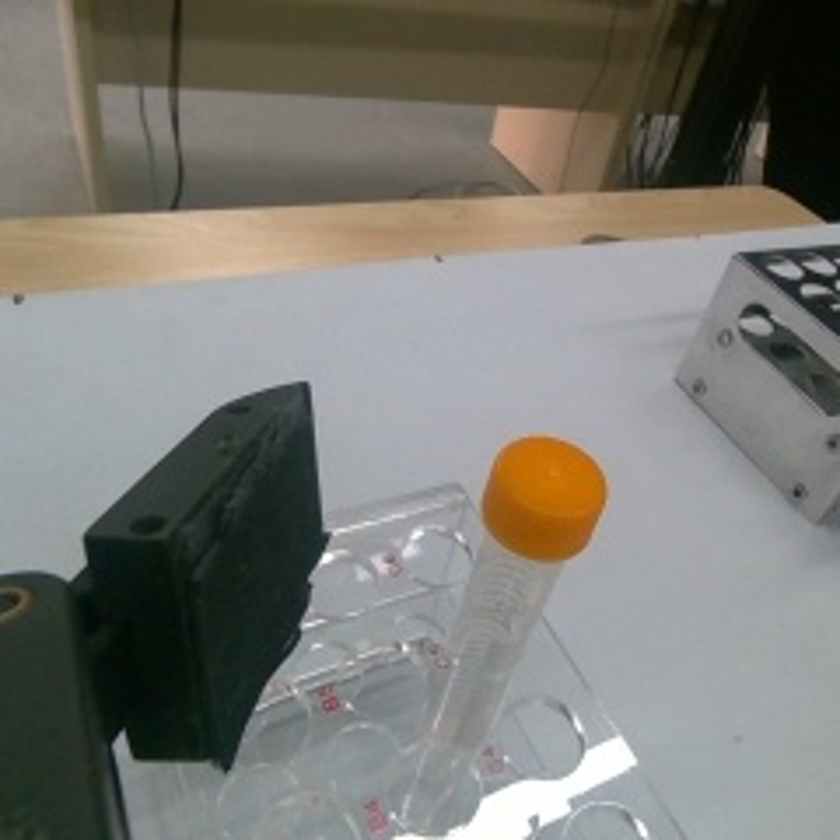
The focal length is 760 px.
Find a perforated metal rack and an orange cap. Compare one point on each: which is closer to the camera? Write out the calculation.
Perforated metal rack: at (820, 313), depth ≈ 31.1 cm
Orange cap: at (547, 481), depth ≈ 13.1 cm
Compare the depths: 13.1 < 31.1
Closer: orange cap
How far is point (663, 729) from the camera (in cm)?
23.6
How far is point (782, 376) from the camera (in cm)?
32.4
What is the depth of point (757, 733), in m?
0.243
